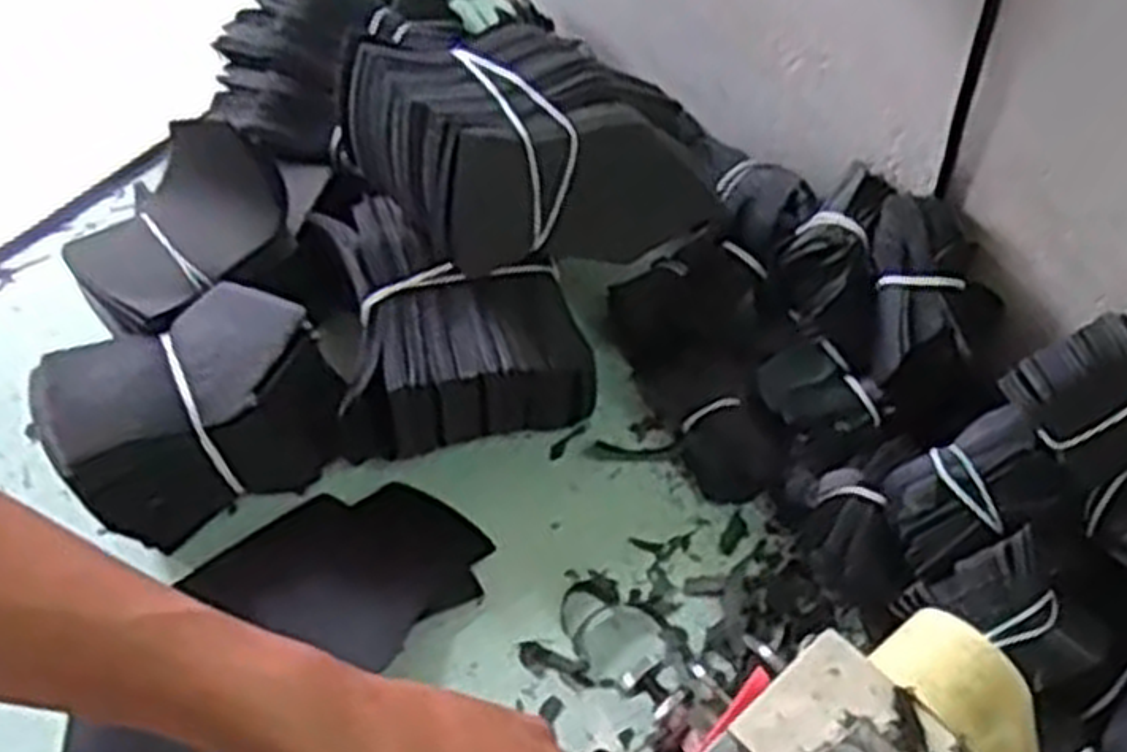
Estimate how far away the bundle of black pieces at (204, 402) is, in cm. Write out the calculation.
Endpoints: (61, 479), (323, 354)
Actual size ≈ 15.2 cm
Apparent size = √((323 − 61)² + (479 − 354)²) = 290 px
Focal length ≈ 1190 px
Distance from the camera = focal length × actual size ÷ apparent size = 1190 × 15.2 ÷ 290 = 62.4 cm
